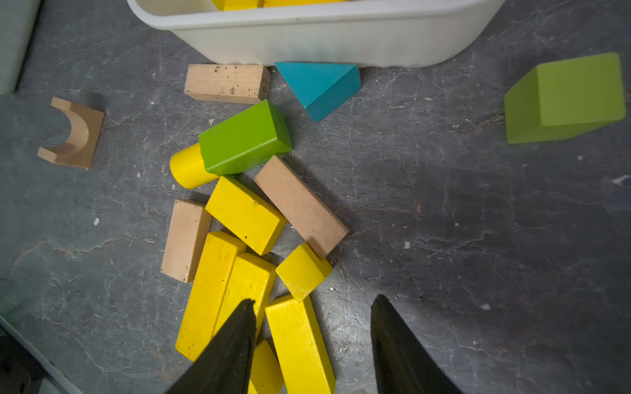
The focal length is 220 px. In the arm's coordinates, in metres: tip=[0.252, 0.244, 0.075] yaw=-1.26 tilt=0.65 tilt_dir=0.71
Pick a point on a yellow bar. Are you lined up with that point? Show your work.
Yellow bar: at (299, 340)
Spot straight below the gripper: (338, 278)
Offset right in the picture ≈ -0.025 m
Offset up in the picture ≈ -0.037 m
Picture right, in the arm's axes = (cos(yaw), sin(yaw)) = (cos(-1.26), sin(-1.26)) = (0.306, -0.952)
Picture up, in the arm's axes = (-sin(yaw), cos(yaw)) = (0.952, 0.306)
Move = offset right × picture right + offset up × picture up = -0.025 × (0.306, -0.952) + (-0.037) × (0.952, 0.306) = (-0.043, 0.012) m
Goal = tip + move = (0.252, 0.244) + (-0.043, 0.012) = (0.209, 0.256) m
Length of the move = √((-0.043)² + 0.012²) = 0.045 m
Lined up (within 0.02 m)? 0.045 ≥ 0.02, so no
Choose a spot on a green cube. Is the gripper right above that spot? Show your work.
Green cube: at (567, 96)
Spot straight below the gripper: (338, 278)
Offset right in the picture ≈ 0.116 m
Offset up in the picture ≈ 0.093 m
Picture right, in the arm's axes = (cos(yaw), sin(yaw)) = (cos(-1.26), sin(-1.26)) = (0.306, -0.952)
Picture up, in the arm's axes = (-sin(yaw), cos(yaw)) = (0.952, 0.306)
Move = offset right × picture right + offset up × picture up = 0.116 × (0.306, -0.952) + 0.093 × (0.952, 0.306) = (0.124, -0.082) m
Goal = tip + move = (0.252, 0.244) + (0.124, -0.082) = (0.376, 0.162) m
Length of the move = √(0.124² + (-0.082)²) = 0.149 m
Lined up (within 0.02 m)? 0.149 ≥ 0.02, so no
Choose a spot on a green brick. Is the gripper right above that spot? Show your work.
Green brick: at (245, 136)
Spot straight below the gripper: (338, 278)
Offset right in the picture ≈ -0.059 m
Offset up in the picture ≈ 0.092 m
Picture right, in the arm's axes = (cos(yaw), sin(yaw)) = (cos(-1.26), sin(-1.26)) = (0.306, -0.952)
Picture up, in the arm's axes = (-sin(yaw), cos(yaw)) = (0.952, 0.306)
Move = offset right × picture right + offset up × picture up = -0.059 × (0.306, -0.952) + 0.092 × (0.952, 0.306) = (0.070, 0.084) m
Goal = tip + move = (0.252, 0.244) + (0.070, 0.084) = (0.322, 0.328) m
Length of the move = √(0.070² + 0.084²) = 0.109 m
Lined up (within 0.02 m)? 0.109 ≥ 0.02, so no
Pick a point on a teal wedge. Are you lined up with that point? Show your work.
Teal wedge: at (318, 85)
Spot straight below the gripper: (338, 278)
Offset right in the picture ≈ -0.005 m
Offset up in the picture ≈ 0.118 m
Picture right, in the arm's axes = (cos(yaw), sin(yaw)) = (cos(-1.26), sin(-1.26)) = (0.306, -0.952)
Picture up, in the arm's axes = (-sin(yaw), cos(yaw)) = (0.952, 0.306)
Move = offset right × picture right + offset up × picture up = -0.005 × (0.306, -0.952) + 0.118 × (0.952, 0.306) = (0.111, 0.041) m
Goal = tip + move = (0.252, 0.244) + (0.111, 0.041) = (0.363, 0.285) m
Length of the move = √(0.111² + 0.041²) = 0.118 m
Lined up (within 0.02 m)? 0.118 ≥ 0.02, so no
